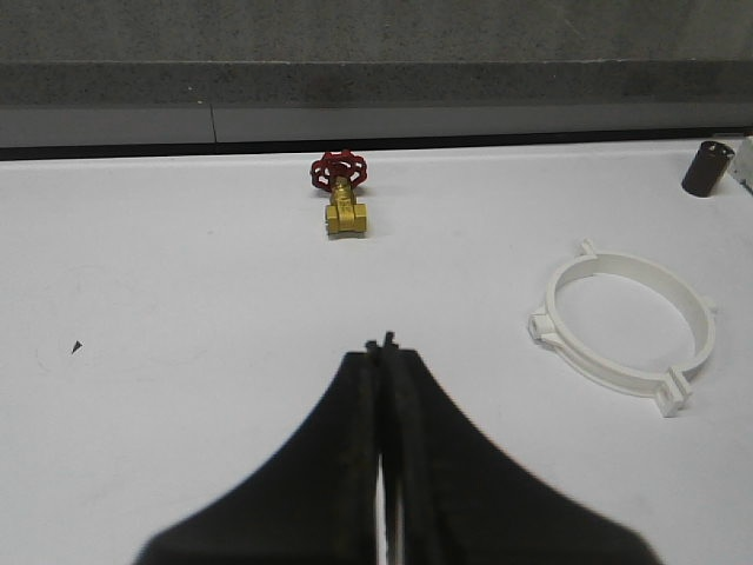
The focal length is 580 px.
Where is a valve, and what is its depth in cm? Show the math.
Location: (338, 173)
Edge pixels: (338, 153), (338, 232)
Apparent span = 232 - 153 = 79 px
Actual span ≈ 7.3 cm
Depth = focal length * actual span / apparent span = 580 * 7.3 / 79 = 53.6 cm
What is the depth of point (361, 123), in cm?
58.7
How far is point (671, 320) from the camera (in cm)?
45.2
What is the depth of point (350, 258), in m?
0.481
